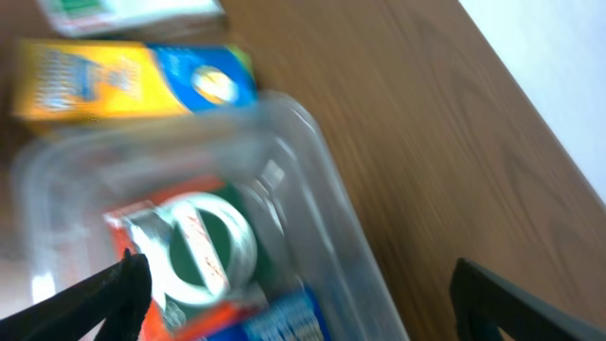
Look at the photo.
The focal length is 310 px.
forward gap from the jaw tips along the gripper's axis to the blue pack located at [285, 323]:
6.0 cm.
TCP vertical move in camera frame for the blue pack located at [285, 323]:
Down.
end effector lateral offset to the blue pack located at [285, 323]:
0.9 cm to the left.
